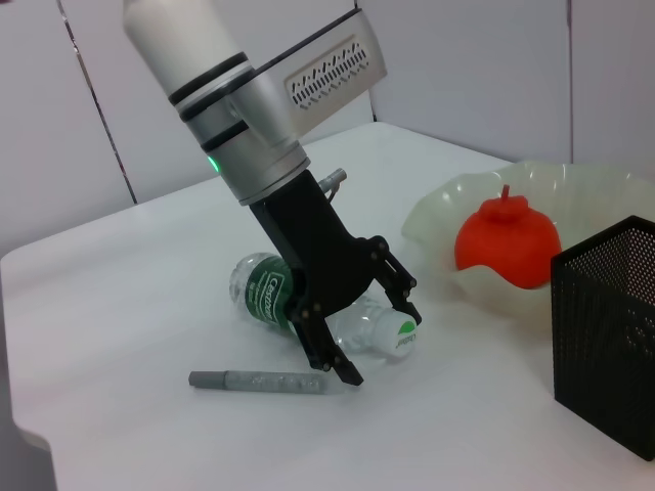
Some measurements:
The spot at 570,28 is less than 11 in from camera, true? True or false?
false
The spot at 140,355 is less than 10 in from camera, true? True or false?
false
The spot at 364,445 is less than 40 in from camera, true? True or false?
true
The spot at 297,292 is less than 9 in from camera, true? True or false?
false
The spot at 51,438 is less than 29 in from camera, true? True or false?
true
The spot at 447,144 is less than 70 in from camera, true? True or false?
true
